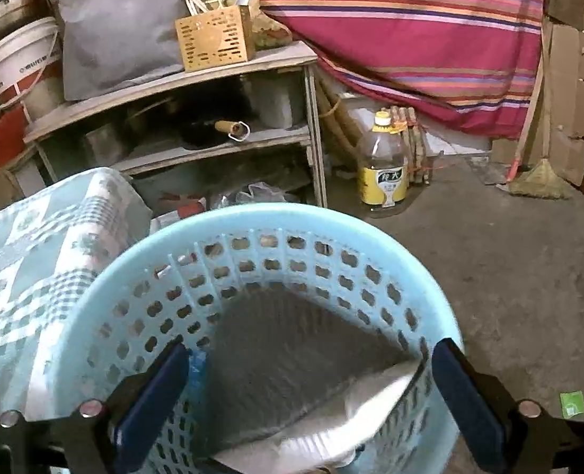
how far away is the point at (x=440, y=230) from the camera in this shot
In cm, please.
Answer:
96.8
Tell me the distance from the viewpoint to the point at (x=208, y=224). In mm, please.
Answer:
257
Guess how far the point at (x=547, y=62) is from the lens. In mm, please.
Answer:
893
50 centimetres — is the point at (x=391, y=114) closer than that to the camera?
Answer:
nope
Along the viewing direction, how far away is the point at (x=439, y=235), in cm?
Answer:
94.6
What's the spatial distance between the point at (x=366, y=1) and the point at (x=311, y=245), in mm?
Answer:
935
